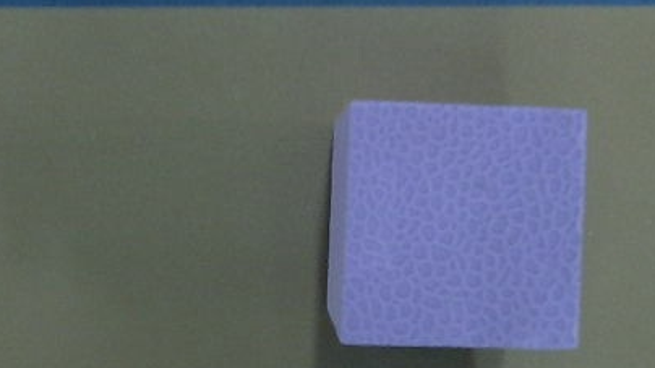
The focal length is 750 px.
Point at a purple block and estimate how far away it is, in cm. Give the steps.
Pixel: (458, 198)
Opposite edges: (452, 346), (461, 106)
Size in pixels = √((461 − 452)² + (346 − 106)²) = 240 px
Real size ≈ 6.0 cm
Depth = focal length × real size ÷ size in pixels = 750 × 6.0 ÷ 240 = 18.8 cm
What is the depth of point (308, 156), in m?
0.247
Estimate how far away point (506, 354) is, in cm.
24.9
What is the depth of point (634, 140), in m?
0.251
